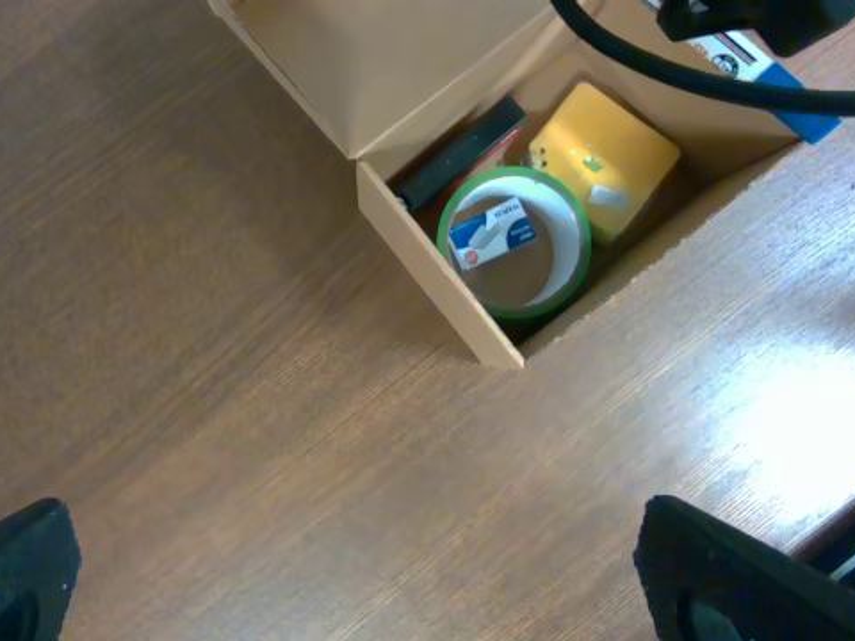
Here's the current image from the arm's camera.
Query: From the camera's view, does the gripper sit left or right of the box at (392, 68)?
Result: left
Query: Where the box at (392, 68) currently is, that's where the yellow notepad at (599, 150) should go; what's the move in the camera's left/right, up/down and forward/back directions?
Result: left by 13.5cm, up by 2.1cm, back by 7.2cm
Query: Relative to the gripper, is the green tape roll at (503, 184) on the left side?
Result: no
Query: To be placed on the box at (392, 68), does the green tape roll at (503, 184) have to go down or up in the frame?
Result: up
